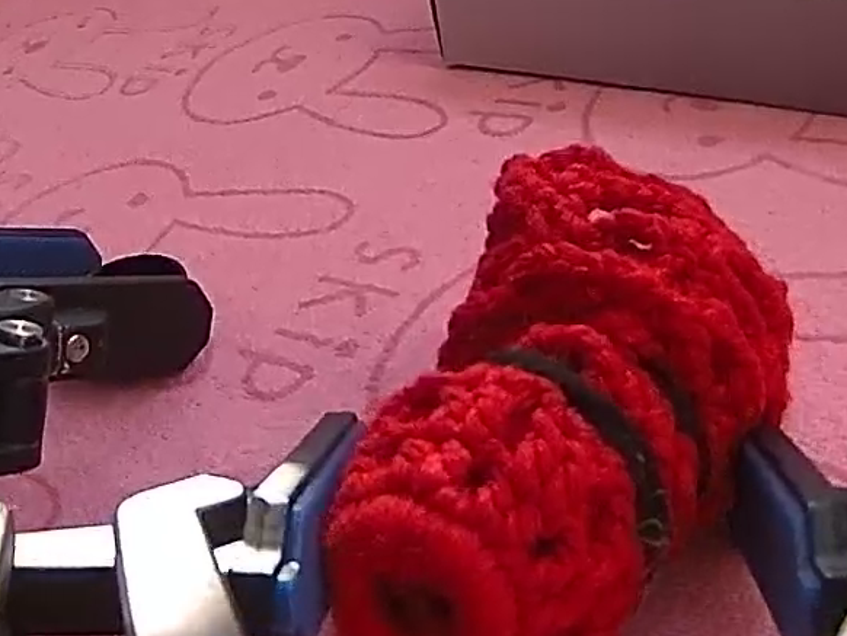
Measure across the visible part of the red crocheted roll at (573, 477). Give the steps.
Actual span ≈ 3.7 cm
Edge pixels: (404, 385), (687, 539)
Apparent span = √((687 - 404)² + (539 - 385)²) = 322 px
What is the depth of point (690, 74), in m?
0.288
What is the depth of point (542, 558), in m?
0.108
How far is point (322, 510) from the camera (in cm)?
11.0
